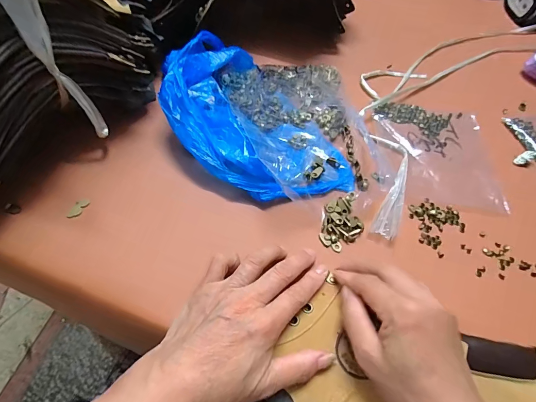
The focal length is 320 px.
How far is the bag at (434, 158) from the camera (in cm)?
39.5
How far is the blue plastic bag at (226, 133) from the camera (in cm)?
36.1
